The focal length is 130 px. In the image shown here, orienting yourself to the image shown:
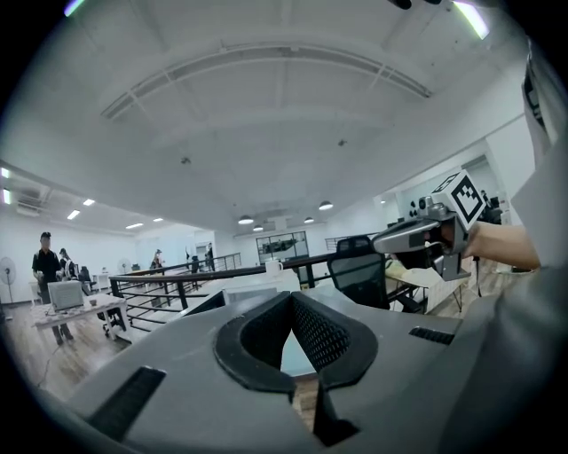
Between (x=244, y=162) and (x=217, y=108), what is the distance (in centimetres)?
144.0

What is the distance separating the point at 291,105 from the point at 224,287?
2.83 metres

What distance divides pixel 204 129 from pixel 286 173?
2.31 m

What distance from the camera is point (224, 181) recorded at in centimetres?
354.7

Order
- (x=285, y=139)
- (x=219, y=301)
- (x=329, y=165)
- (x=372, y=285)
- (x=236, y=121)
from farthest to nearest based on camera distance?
1. (x=329, y=165)
2. (x=285, y=139)
3. (x=236, y=121)
4. (x=372, y=285)
5. (x=219, y=301)

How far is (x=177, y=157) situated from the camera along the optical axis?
237.0 centimetres

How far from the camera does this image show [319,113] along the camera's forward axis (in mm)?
2076

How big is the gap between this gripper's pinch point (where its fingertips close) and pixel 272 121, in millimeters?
2946

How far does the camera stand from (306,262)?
1.22 metres

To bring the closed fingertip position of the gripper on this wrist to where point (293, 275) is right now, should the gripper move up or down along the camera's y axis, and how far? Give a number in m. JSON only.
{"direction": "down", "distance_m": 0.248}

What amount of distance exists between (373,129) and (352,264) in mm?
3083

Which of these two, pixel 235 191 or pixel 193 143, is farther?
pixel 235 191

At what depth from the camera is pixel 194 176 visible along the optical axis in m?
3.05

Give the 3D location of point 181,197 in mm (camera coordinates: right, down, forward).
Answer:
(-2712, -730, 2919)

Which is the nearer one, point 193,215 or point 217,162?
point 217,162

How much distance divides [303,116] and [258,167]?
167.7 cm

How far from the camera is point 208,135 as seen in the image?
2.16m

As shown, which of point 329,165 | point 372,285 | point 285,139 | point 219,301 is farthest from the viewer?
point 329,165

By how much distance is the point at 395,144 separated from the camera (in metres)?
2.57

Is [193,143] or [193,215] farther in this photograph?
[193,215]

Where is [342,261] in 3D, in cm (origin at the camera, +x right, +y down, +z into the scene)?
(51.9, 33.4, 117.5)

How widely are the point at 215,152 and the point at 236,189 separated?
1497 millimetres

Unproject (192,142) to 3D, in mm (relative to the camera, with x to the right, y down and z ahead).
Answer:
(-1947, -1724, 2174)

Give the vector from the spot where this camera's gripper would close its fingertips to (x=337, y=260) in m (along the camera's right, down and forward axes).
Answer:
(0.472, 0.274, 1.079)

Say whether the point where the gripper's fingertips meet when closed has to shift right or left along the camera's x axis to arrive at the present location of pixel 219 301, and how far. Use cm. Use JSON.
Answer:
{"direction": "left", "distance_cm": 34.4}

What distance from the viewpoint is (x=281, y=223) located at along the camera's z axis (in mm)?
6529

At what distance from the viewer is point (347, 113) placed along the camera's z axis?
6.730 ft
